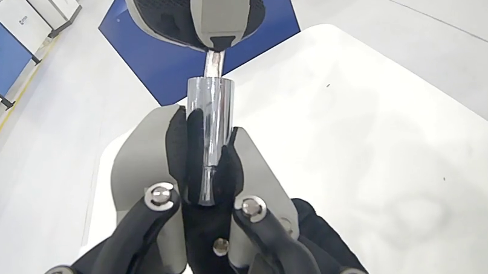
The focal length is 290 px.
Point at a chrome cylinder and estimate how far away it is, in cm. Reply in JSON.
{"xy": [210, 93], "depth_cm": 11.0}
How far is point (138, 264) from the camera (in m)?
0.07
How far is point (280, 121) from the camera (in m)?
0.49
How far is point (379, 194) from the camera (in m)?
0.33
